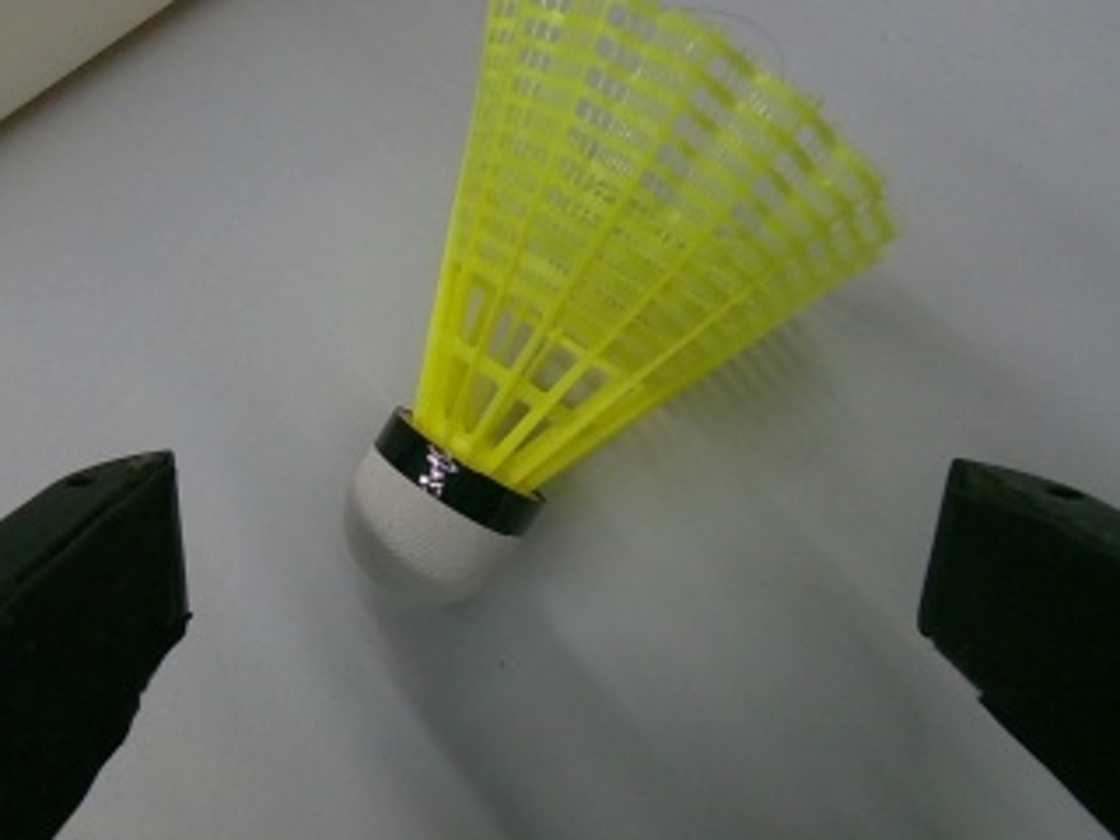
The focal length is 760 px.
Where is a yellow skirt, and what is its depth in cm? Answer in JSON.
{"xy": [645, 246], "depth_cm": 9.1}
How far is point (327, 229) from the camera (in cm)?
15.3
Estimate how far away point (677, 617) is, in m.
0.116
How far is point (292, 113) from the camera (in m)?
0.166
